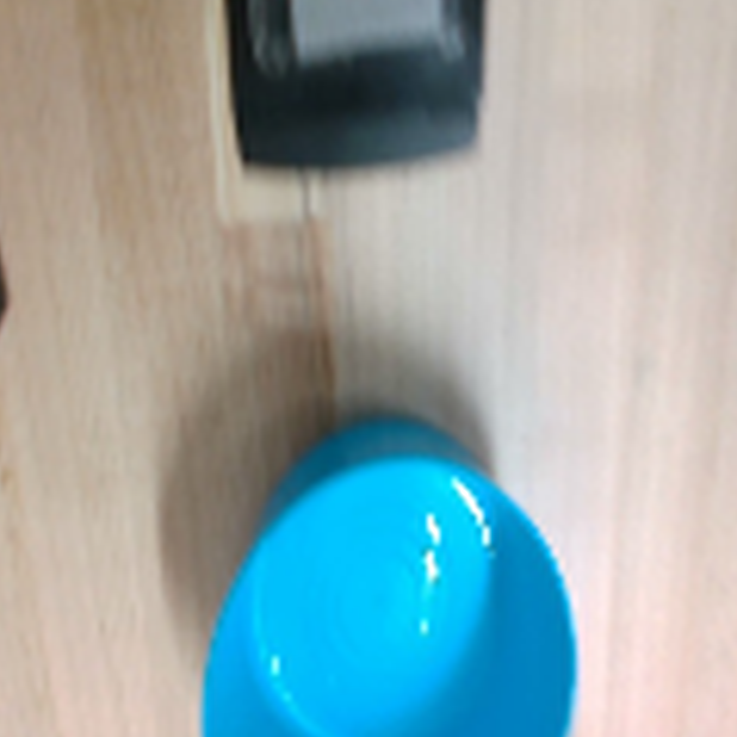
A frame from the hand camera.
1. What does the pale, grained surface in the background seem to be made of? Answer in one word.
Wood
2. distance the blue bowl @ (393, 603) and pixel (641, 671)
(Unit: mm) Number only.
101
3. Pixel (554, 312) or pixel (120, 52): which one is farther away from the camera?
pixel (554, 312)
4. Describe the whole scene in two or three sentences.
A glossy, bright blue bowl sits at the bottom of the view, cut off by the lower edge, with its shadow falling around it. A dark object with a grey patch enters from the top edge. Behind them is a pale surface with wood grain, and a tiny bit of something dark shows at the left edge.
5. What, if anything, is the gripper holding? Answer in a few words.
Nothing visible
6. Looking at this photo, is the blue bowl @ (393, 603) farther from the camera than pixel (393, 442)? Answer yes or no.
Yes.
